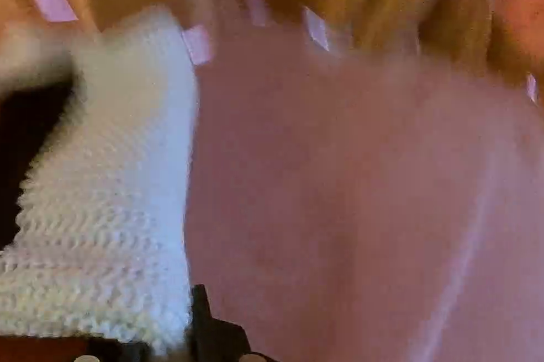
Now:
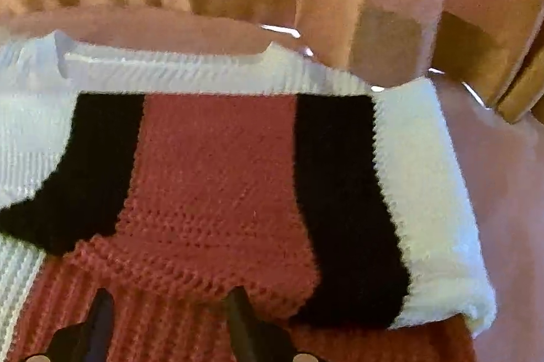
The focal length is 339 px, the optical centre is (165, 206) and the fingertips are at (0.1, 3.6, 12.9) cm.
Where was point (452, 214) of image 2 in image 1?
[126, 180]
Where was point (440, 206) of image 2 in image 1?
[110, 169]
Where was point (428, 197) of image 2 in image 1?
[98, 159]
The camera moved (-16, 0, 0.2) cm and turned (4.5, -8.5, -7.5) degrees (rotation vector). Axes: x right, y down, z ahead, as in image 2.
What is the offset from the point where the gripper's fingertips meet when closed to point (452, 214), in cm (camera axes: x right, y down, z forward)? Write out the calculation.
Match in image 1: (126, 180)
Lens distortion: too large to triangulate
Depth by eye ≈ 14.9 cm
Right of the camera ≈ 17.2 cm
Down from the camera ≈ 0.5 cm
From the fingertips = (right, down, depth) - fingertips = (17.2, 0.5, 14.9) - (0.1, 3.6, 12.9) = (17.1, -3.1, 2.0) cm
Between the fingers? no
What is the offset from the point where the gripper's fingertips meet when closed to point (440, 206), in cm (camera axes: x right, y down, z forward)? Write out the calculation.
Match in image 1: (110, 169)
Lens distortion: too large to triangulate
Depth by eye ≈ 15.4 cm
Right of the camera ≈ 16.6 cm
Down from the camera ≈ 0.0 cm
From the fingertips = (right, down, depth) - fingertips = (16.6, 0.0, 15.4) - (0.1, 3.6, 12.9) = (16.5, -3.6, 2.5) cm
Between the fingers? no
